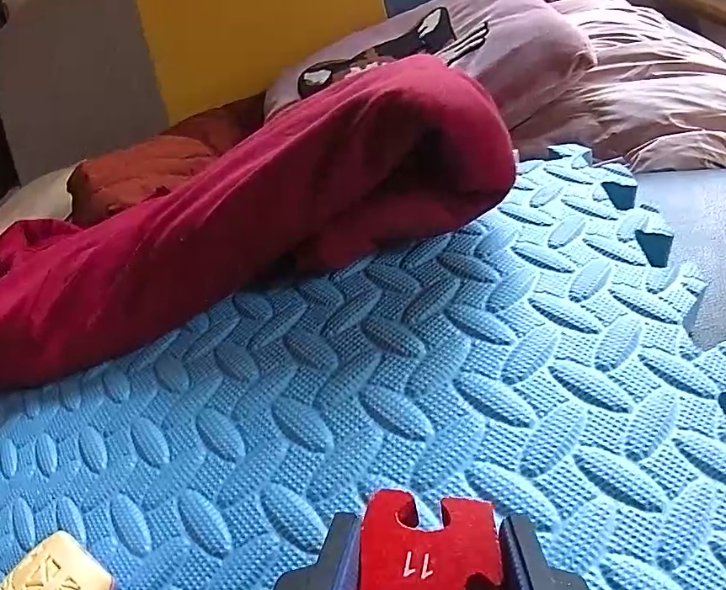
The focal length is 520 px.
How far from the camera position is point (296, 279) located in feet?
0.77

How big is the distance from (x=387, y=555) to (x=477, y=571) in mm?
21

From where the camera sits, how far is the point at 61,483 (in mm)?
176

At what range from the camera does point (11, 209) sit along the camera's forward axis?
616mm

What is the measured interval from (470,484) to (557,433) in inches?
1.19

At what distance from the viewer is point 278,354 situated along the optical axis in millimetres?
198

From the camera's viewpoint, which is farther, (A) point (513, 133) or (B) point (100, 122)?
(B) point (100, 122)

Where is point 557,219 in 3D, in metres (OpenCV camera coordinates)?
(0.088, -0.037, 0.224)

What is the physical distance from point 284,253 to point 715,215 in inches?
8.58

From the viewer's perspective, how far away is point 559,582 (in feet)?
0.26

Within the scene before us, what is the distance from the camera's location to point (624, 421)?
5.39 inches

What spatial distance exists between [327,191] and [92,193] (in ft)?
1.25

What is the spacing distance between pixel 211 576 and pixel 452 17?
1.934 ft

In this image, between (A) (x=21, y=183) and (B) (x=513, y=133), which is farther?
(A) (x=21, y=183)

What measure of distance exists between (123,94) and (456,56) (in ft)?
1.97

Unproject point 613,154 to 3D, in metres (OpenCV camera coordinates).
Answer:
(0.177, -0.110, 0.336)

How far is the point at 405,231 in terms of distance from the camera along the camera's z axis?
21.4 cm

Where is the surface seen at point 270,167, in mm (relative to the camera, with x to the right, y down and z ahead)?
(-35, -49, 191)

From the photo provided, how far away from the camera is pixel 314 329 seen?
20.3cm

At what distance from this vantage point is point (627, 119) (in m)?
0.34

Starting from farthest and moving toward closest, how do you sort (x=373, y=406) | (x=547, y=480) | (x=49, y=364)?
1. (x=49, y=364)
2. (x=373, y=406)
3. (x=547, y=480)

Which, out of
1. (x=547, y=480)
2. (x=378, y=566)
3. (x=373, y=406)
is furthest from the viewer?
(x=373, y=406)

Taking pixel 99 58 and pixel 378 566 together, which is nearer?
pixel 378 566
